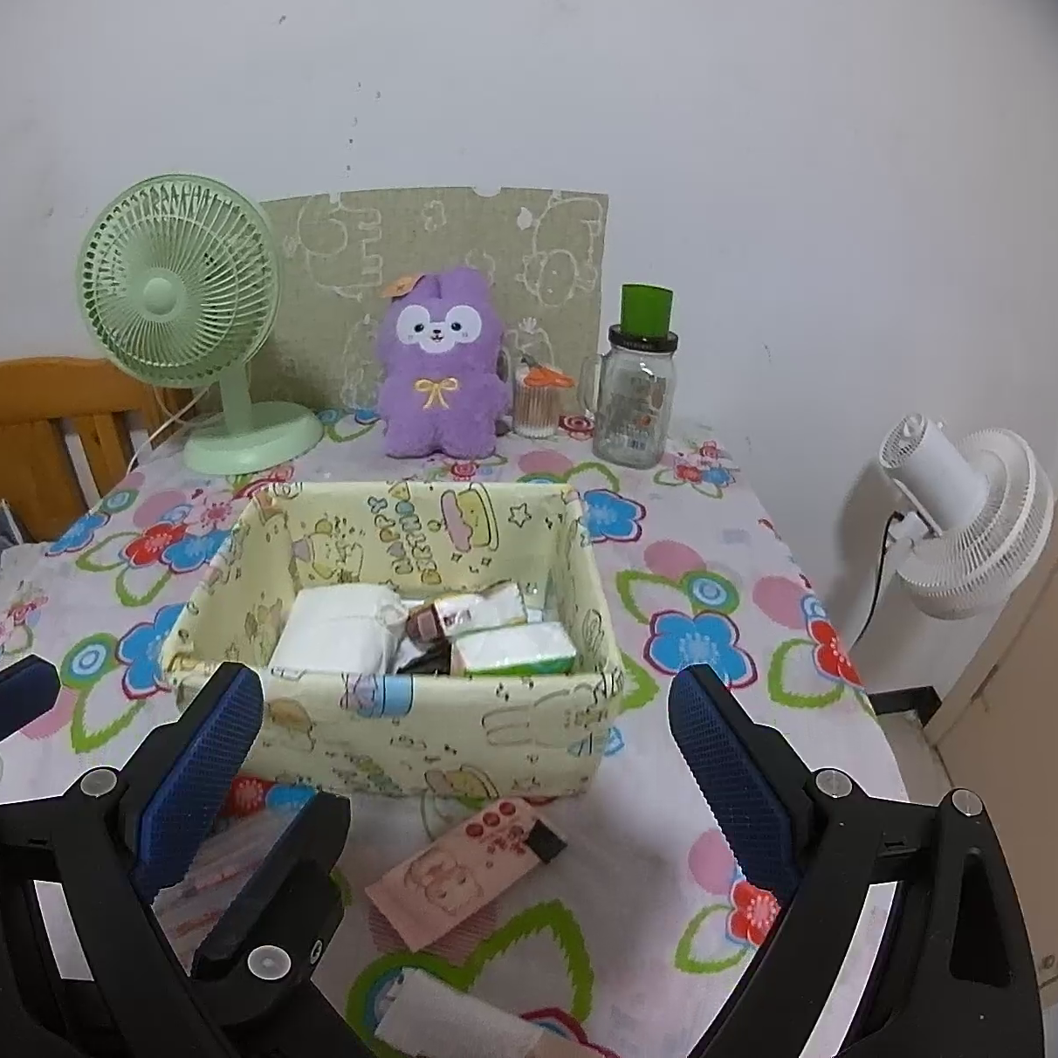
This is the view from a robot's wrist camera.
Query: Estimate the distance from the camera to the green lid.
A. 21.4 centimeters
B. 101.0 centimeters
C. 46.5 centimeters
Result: C.
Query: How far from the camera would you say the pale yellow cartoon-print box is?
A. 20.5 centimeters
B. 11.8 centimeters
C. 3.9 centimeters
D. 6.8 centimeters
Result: A.
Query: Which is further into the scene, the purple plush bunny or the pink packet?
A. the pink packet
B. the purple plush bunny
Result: B.
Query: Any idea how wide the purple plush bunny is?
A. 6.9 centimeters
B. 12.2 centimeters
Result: B.
